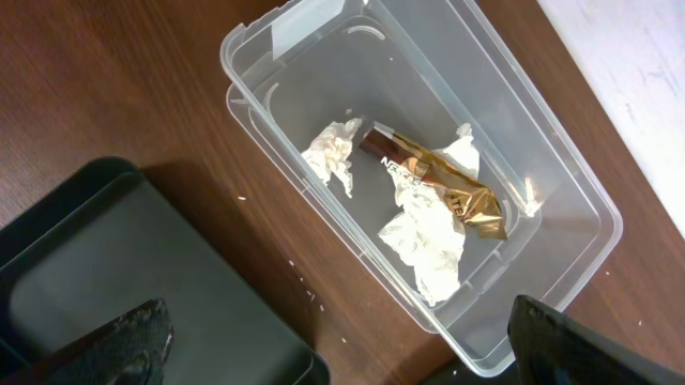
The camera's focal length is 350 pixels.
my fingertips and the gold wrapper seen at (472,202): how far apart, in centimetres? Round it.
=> 27
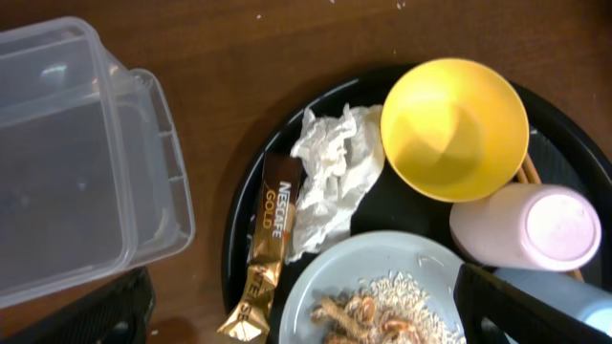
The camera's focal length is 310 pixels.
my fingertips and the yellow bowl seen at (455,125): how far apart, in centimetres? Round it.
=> 26
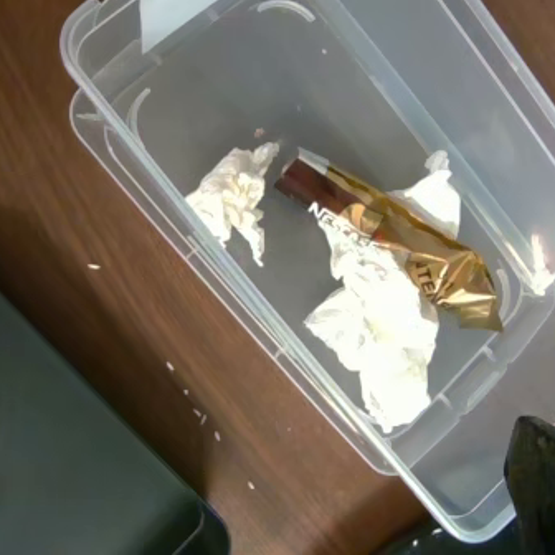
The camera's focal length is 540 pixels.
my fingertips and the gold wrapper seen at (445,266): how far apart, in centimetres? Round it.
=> 26
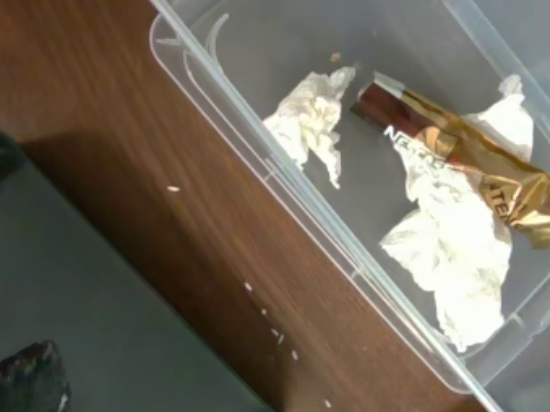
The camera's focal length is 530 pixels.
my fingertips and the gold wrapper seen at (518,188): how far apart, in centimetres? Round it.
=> 26
